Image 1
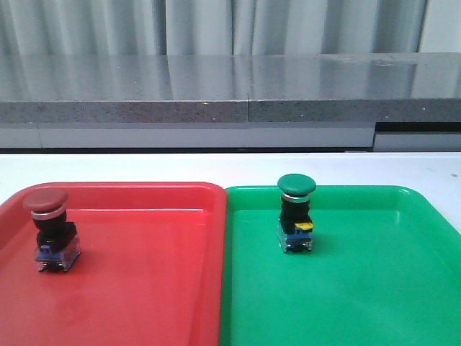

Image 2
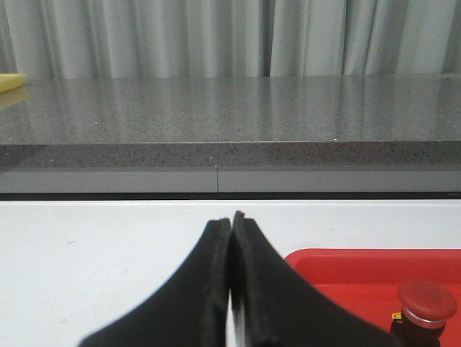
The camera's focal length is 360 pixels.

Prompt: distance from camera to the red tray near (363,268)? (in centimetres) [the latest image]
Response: 39

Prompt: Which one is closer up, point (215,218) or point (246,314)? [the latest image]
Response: point (246,314)

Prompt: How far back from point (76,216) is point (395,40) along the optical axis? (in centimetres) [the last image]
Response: 53

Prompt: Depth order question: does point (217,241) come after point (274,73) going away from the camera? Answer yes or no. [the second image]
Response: no

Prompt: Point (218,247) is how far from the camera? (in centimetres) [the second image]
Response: 10

